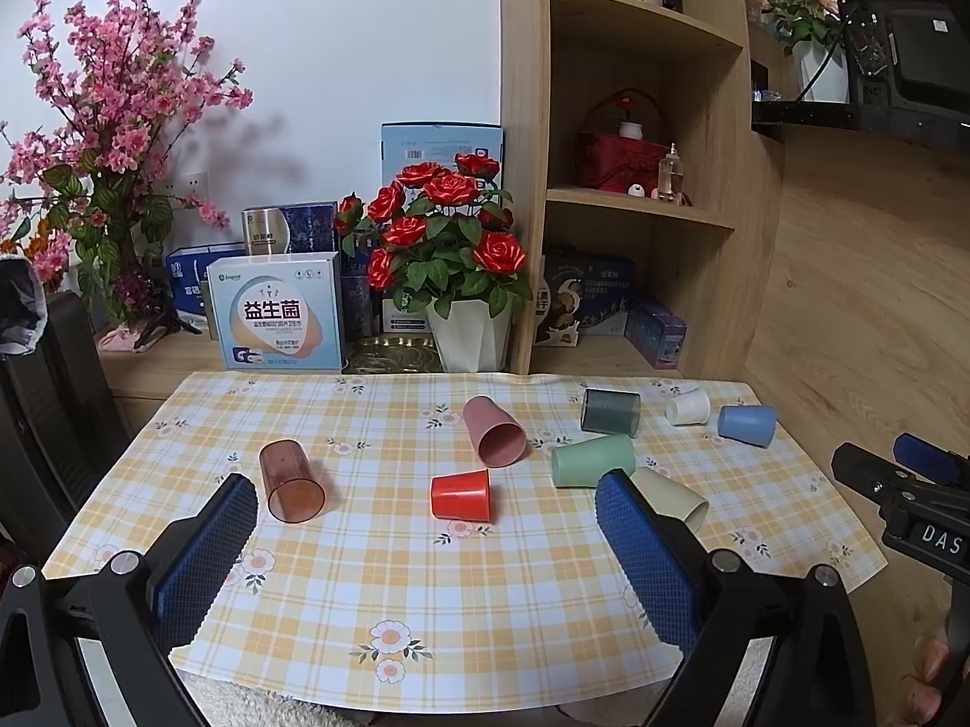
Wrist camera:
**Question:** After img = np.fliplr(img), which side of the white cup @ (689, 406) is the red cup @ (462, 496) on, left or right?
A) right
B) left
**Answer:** A) right

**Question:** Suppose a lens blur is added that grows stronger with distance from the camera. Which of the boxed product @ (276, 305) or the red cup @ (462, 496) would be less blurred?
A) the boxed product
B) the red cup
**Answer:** B) the red cup

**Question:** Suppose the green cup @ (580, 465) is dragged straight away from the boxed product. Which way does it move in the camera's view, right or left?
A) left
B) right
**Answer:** B) right

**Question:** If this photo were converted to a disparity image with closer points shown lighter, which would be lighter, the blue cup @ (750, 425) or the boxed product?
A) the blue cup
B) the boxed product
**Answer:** A) the blue cup

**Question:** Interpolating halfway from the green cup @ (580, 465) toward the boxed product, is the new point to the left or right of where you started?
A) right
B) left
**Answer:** B) left

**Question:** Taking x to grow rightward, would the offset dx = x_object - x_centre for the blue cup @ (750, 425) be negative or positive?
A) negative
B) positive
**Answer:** B) positive

